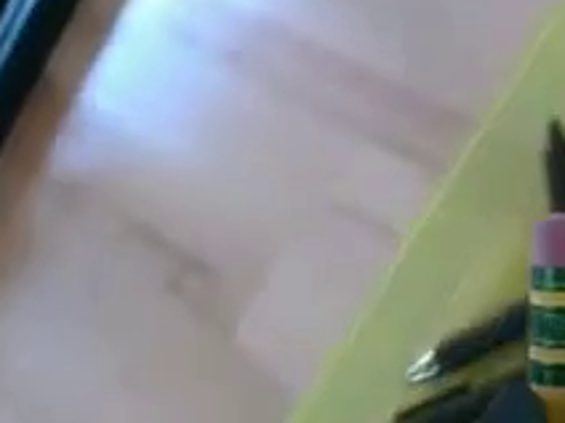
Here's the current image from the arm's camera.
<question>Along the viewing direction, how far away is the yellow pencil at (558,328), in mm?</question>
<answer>Approx. 90 mm</answer>
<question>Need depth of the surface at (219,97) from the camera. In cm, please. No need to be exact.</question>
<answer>Approx. 39 cm</answer>
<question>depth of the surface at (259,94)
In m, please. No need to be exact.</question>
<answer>Approx. 0.38 m</answer>
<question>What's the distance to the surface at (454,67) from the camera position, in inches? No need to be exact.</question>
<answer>Approx. 12 in</answer>
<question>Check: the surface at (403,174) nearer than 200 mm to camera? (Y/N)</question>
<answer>N</answer>
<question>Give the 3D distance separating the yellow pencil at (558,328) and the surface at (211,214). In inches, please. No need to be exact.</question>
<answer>Approx. 11 in</answer>
